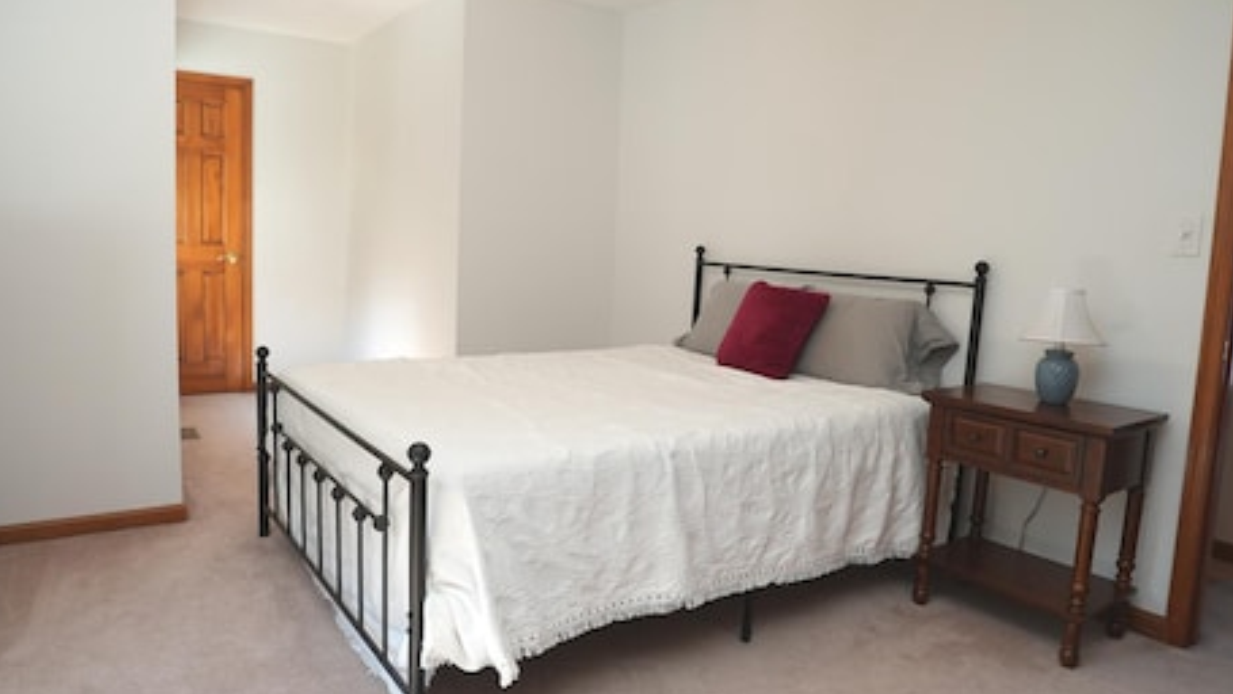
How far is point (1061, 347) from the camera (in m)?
2.604
